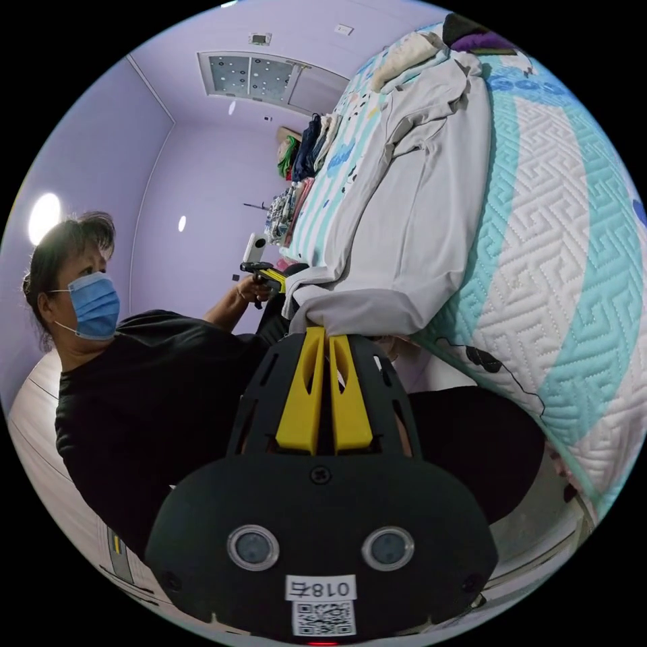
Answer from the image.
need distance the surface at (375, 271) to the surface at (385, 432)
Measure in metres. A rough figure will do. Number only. 0.29
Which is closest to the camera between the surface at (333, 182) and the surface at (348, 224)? surface at (348, 224)
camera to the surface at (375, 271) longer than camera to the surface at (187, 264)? No.
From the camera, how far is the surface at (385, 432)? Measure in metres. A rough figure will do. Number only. 0.06
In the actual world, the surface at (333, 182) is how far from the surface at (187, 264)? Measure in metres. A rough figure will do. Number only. 3.21
